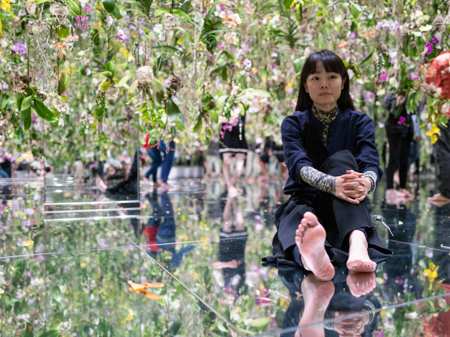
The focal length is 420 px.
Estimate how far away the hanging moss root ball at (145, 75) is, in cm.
206.2
